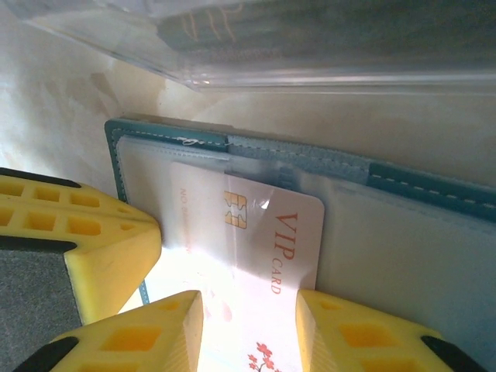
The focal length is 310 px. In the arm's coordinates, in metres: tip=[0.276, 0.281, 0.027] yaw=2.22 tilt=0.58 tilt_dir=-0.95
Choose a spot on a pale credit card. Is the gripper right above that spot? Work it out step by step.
Pale credit card: at (249, 238)
Spot straight below the gripper: (264, 287)
Error right in the image ~ -0.006 m
Error up in the image ~ 0.017 m
Image right, in the arm's axes = (cos(yaw), sin(yaw)) = (cos(2.22), sin(2.22)) = (-0.605, 0.797)
Image up, in the arm's axes = (-sin(yaw), cos(yaw)) = (-0.797, -0.605)
Move = error right * image right + error up * image up = -0.006 * (-0.605, 0.797) + 0.017 * (-0.797, -0.605) = (-0.010, -0.015) m
New position = tip + move = (0.276, 0.281) + (-0.010, -0.015) = (0.266, 0.266) m
Distance to move = sqrt((-0.010)**2 + (-0.015)**2) = 0.018 m
Lined up (within 0.02 m)? 0.018 < 0.02, so yes
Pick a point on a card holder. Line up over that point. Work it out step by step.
Card holder: at (408, 236)
Spot straight below the gripper: (264, 287)
Error right in the image ~ 0.037 m
Error up in the image ~ 0.030 m
Image right, in the arm's axes = (cos(yaw), sin(yaw)) = (cos(2.22), sin(2.22)) = (-0.605, 0.797)
Image up, in the arm's axes = (-sin(yaw), cos(yaw)) = (-0.797, -0.605)
Move = error right * image right + error up * image up = 0.037 * (-0.605, 0.797) + 0.030 * (-0.797, -0.605) = (-0.046, 0.011) m
New position = tip + move = (0.276, 0.281) + (-0.046, 0.011) = (0.230, 0.292) m
Distance to move = sqrt((-0.046)**2 + 0.011**2) = 0.047 m
Lined up already (within 0.02 m)? 0.047 >= 0.02, so no
